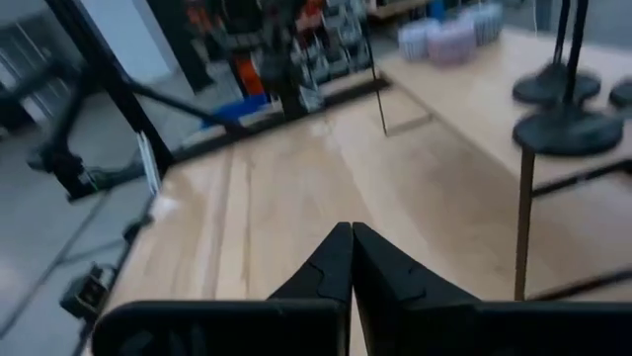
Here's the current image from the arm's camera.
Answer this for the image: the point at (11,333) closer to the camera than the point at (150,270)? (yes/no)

No.

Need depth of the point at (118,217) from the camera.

Approximately 101.5 inches.

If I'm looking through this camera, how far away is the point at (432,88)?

Approximately 15.6 inches.

